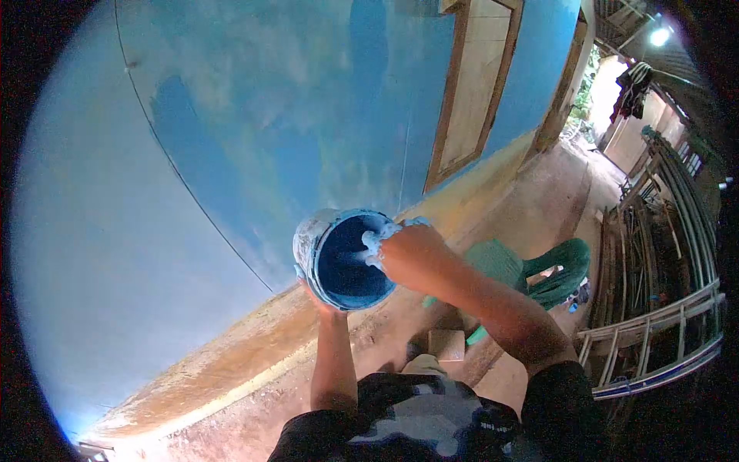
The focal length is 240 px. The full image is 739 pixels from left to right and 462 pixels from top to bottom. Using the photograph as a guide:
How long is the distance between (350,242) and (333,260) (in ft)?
0.131

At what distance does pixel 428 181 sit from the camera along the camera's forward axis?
0.880m

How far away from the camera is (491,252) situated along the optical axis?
43.13 inches

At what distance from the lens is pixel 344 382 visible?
0.407 m

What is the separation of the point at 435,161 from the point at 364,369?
118.0 centimetres

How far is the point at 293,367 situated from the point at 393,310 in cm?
75.1

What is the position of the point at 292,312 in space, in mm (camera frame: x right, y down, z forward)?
(-324, 294, 870)

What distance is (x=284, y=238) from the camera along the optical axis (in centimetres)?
56.5

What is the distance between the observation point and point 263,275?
0.623 m

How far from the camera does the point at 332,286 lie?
1.231ft

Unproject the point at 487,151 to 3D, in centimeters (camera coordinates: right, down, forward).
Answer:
(59.8, -46.0, 108.8)

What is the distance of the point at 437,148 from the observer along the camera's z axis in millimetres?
763

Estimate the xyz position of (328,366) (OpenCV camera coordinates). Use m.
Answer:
(-0.091, 0.255, 0.416)

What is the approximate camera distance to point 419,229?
29.0 cm

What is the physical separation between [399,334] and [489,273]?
0.687 metres

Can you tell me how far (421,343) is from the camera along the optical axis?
4.448ft
